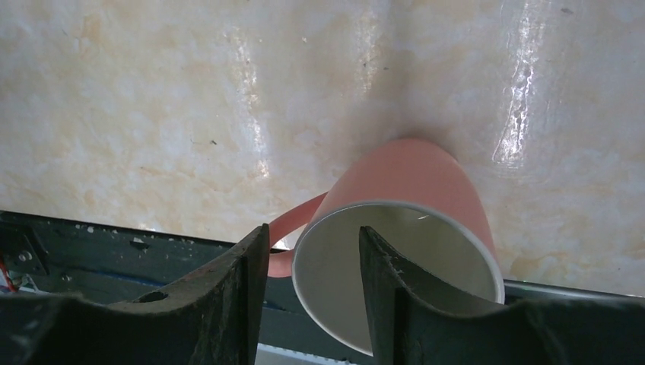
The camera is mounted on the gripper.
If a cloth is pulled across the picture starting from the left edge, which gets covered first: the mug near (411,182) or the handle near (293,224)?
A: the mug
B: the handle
B
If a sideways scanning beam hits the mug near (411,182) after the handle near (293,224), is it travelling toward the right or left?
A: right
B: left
A
